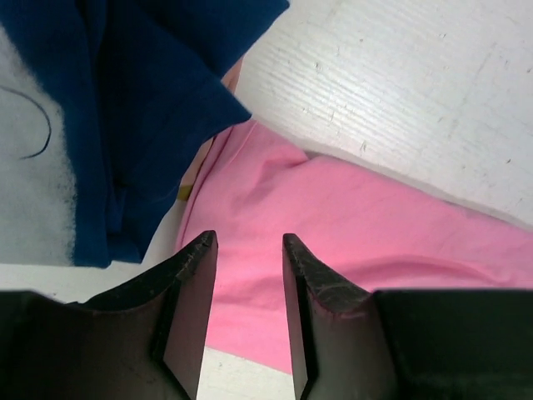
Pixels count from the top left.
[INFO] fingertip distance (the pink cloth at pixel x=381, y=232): 14.7 cm
